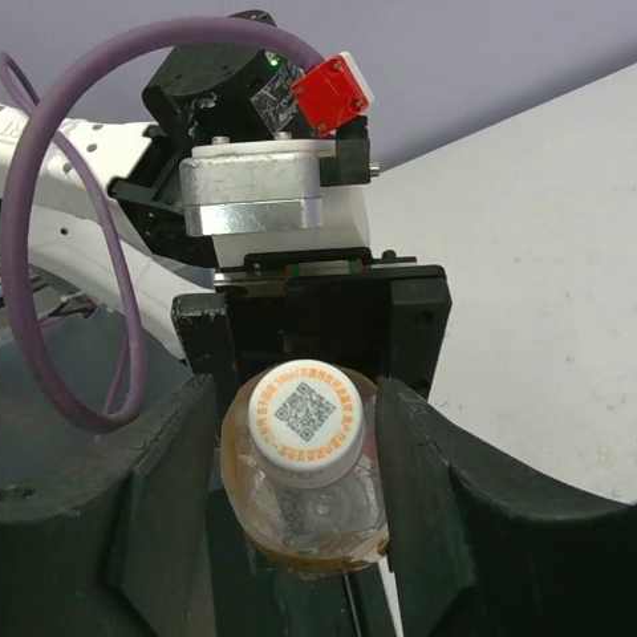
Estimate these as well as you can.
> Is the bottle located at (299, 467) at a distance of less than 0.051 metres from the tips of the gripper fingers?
yes
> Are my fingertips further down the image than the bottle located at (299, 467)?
no
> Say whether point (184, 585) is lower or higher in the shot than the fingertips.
lower
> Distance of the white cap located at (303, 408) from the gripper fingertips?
approx. 7 millimetres
